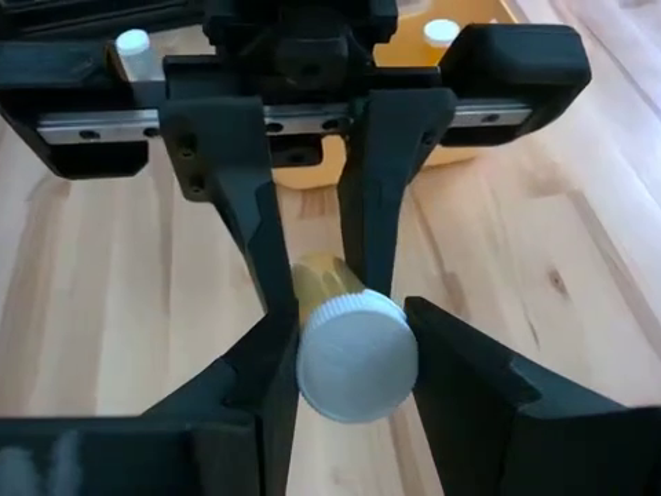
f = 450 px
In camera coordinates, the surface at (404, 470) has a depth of 24.2 centimetres.
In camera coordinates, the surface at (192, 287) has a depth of 31.1 centimetres.
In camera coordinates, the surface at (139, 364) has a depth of 28.5 centimetres.
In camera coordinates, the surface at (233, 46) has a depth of 13.7 centimetres.
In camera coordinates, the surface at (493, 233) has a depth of 31.5 centimetres.
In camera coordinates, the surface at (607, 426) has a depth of 4.4 centimetres.
